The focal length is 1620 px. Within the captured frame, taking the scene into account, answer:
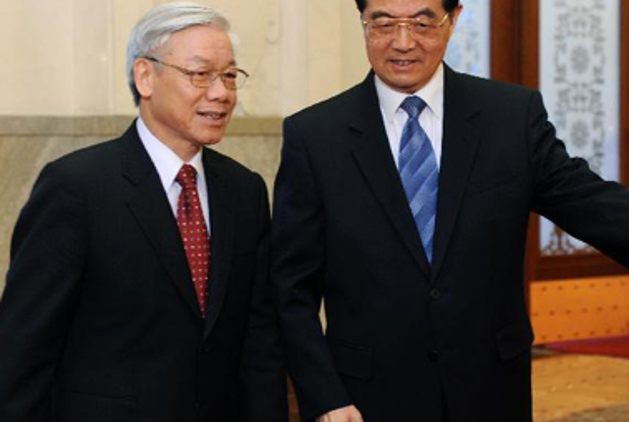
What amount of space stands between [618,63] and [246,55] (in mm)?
3129

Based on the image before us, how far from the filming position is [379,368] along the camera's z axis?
9.54ft

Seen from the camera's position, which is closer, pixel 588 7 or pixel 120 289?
pixel 120 289

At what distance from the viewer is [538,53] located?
9.03m

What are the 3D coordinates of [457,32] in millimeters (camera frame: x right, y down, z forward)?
(766, -958, 8691)

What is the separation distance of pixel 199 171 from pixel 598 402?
4754 mm

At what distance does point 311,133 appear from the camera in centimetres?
302

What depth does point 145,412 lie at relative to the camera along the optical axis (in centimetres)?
276

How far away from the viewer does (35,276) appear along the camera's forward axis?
2.74 meters

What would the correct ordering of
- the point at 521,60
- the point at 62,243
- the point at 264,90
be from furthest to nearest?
the point at 521,60 → the point at 264,90 → the point at 62,243

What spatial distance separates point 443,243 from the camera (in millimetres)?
2898

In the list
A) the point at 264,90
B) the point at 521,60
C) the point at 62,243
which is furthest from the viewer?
the point at 521,60

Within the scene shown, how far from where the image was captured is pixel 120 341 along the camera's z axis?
2.76 meters

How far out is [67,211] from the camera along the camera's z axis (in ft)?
9.09

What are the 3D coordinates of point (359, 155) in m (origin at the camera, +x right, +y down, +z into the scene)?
(0.08, -0.10, 2.96)

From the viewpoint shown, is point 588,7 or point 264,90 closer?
point 264,90

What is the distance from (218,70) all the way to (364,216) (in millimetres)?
376

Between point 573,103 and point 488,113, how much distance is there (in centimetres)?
642

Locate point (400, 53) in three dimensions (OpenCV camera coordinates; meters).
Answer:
(0.16, -0.28, 2.93)

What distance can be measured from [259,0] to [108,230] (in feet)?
14.9

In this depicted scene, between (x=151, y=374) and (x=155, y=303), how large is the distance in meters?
0.12

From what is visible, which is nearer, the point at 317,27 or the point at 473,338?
the point at 473,338

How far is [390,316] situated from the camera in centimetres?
290
